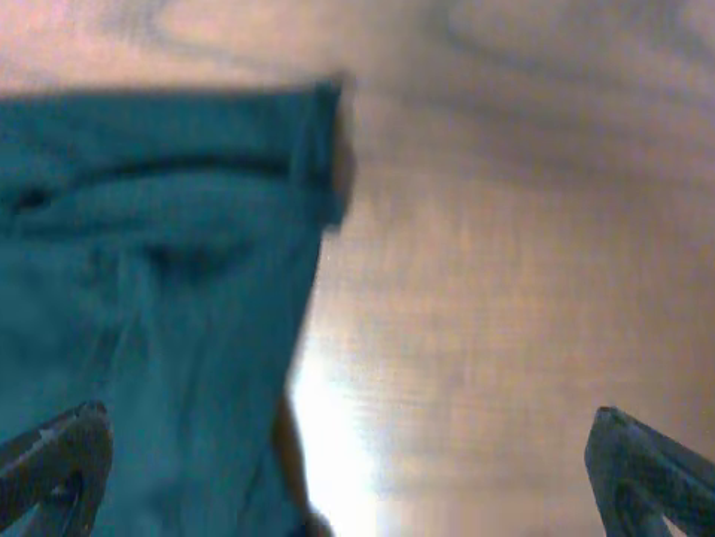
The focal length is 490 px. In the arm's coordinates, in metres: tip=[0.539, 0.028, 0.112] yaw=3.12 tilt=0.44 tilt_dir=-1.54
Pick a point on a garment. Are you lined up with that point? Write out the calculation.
Garment: at (103, 221)
Going straight down, the gripper lands at: (356, 347)
Offset right in the image ≈ -0.115 m
Offset up in the image ≈ 0.056 m
Image right, in the arm's axes = (cos(yaw), sin(yaw)) = (cos(3.12), sin(3.12)) = (-1.000, 0.022)
Image up, in the arm's axes = (-sin(yaw), cos(yaw)) = (-0.022, -1.000)
Move = offset right · image right + offset up · image up = -0.115 · (-1.000, 0.022) + 0.056 · (-0.022, -1.000) = (0.114, -0.059) m
Target = tip + move = (0.539, 0.028) + (0.114, -0.059) = (0.653, -0.031) m
Length of the move = √(0.114² + (-0.059)²) = 0.128 m
Lined up (within 0.02 m)? 0.128 ≥ 0.02, so no
